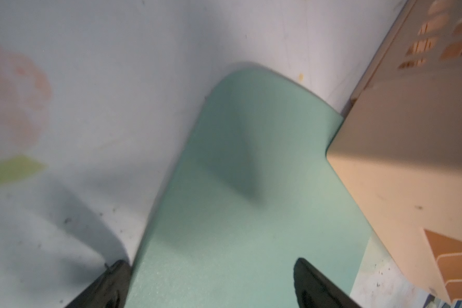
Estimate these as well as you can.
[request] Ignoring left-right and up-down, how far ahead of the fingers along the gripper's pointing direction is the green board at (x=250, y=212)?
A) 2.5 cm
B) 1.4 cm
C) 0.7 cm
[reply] A
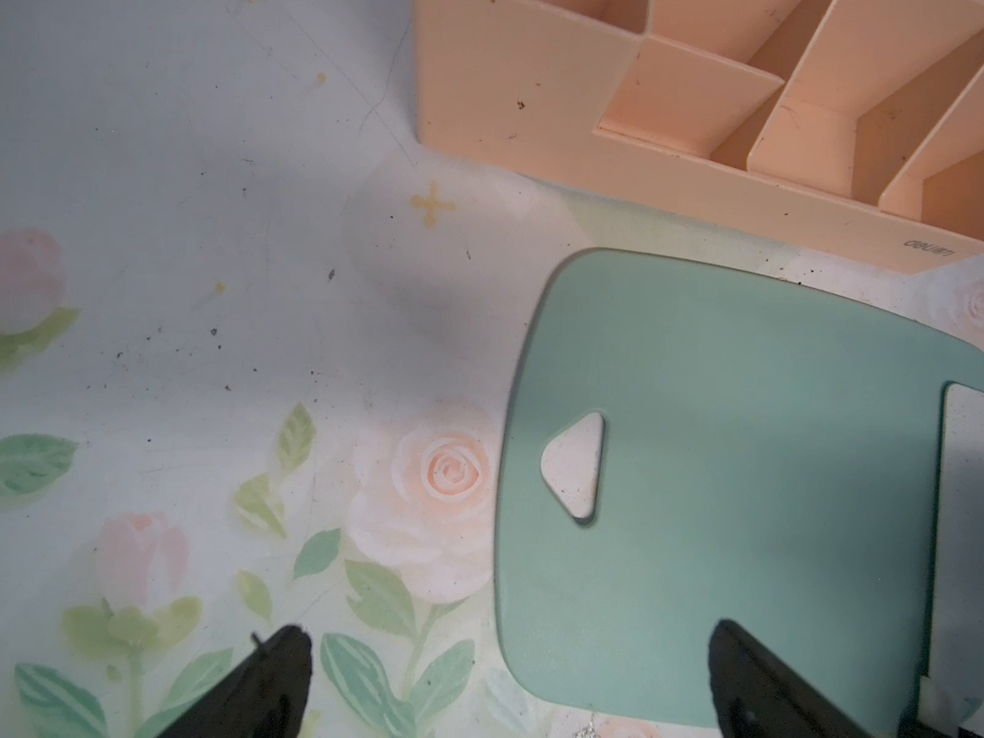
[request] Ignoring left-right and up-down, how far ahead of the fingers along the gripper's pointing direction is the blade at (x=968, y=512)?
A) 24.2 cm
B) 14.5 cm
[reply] B
